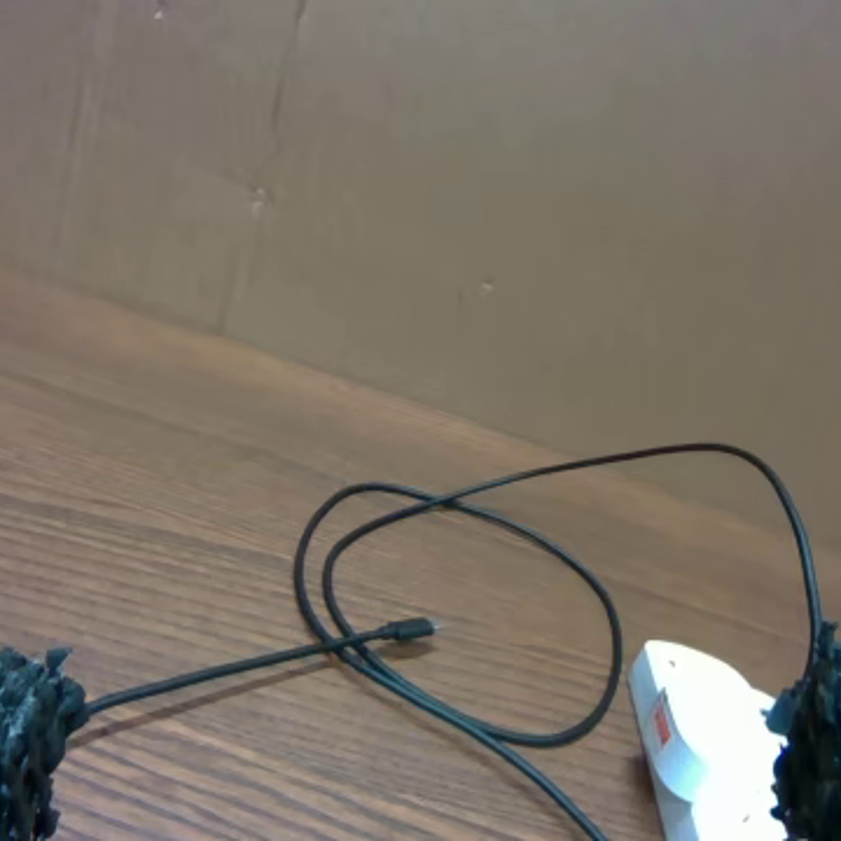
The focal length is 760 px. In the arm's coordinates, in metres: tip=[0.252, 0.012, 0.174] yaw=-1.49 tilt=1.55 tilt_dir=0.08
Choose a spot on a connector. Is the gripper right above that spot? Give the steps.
Connector: at (409, 629)
Going straight down, the gripper lands: below the picture
Gap right in the picture: about 0.046 m
Gap up in the picture: about 0.219 m
Picture right, in the arm's axes = (cos(yaw), sin(yaw)) = (cos(-1.49), sin(-1.49)) = (0.081, -0.997)
Picture up, in the arm's axes = (-sin(yaw), cos(yaw)) = (0.997, 0.081)
Move = gap right * picture right + gap up * picture up = 0.046 * (0.081, -0.997) + 0.219 * (0.997, 0.081) = (0.222, -0.028) m
Target = tip + move = (0.252, 0.012) + (0.222, -0.028) = (0.474, -0.016) m
Distance to move = sqrt(0.222^2 + (-0.028)^2) = 0.224 m
Lined up (within 0.02 m)? 0.224 >= 0.02, so no
